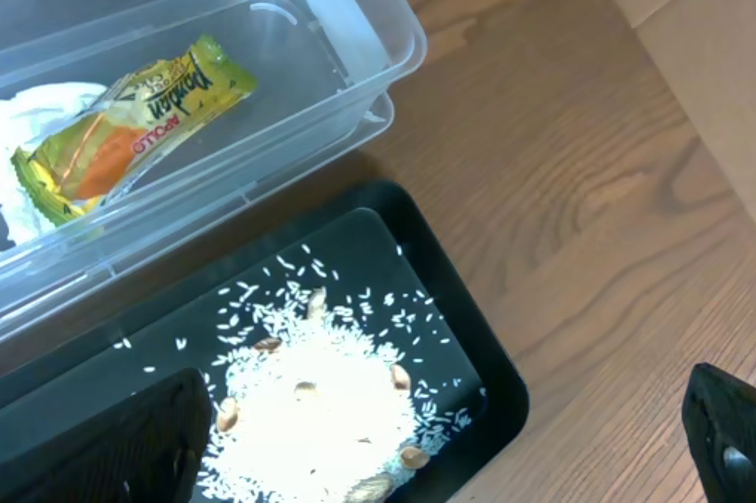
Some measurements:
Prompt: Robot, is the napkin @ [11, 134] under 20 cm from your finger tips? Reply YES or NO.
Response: NO

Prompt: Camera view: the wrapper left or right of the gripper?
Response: Hmm, left.

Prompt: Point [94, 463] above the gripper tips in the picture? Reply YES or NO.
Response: NO.

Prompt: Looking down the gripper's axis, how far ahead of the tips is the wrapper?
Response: Roughly 19.2 cm ahead of the tips.

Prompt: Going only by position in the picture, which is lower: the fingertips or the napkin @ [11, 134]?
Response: The fingertips are lower in the picture.

